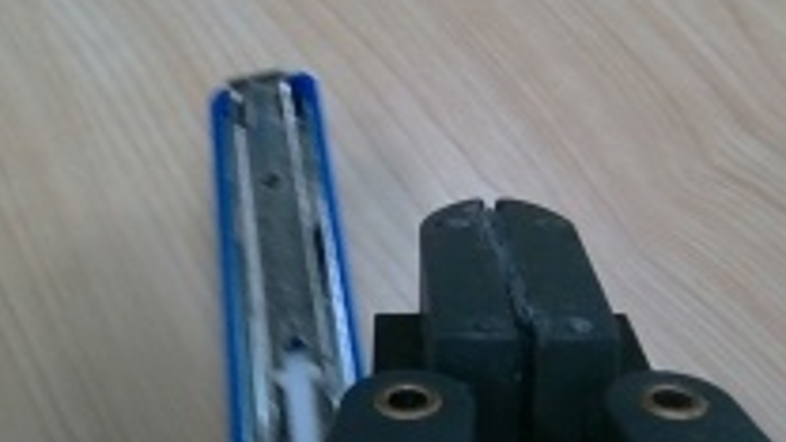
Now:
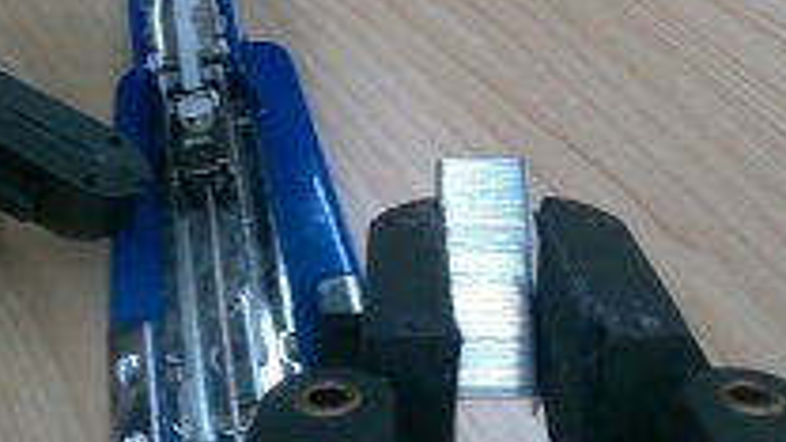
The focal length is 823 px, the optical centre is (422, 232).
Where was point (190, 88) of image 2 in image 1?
out of view
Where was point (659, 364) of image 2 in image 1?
on the gripper
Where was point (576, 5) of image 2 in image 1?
out of view
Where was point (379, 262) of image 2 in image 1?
on the gripper
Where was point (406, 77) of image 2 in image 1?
out of view
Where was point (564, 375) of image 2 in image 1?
on the gripper
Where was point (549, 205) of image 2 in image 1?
on the gripper
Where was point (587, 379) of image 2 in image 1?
on the gripper
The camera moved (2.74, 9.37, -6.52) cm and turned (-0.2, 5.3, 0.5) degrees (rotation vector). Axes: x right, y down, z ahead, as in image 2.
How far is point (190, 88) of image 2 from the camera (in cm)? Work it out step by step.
In image 1: out of view, so can't triangulate
Estimated depth ~ 19.0 cm
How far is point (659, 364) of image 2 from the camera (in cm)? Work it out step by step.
In image 1: it moves with the camera, so can't triangulate
Estimated depth ~ 7.3 cm
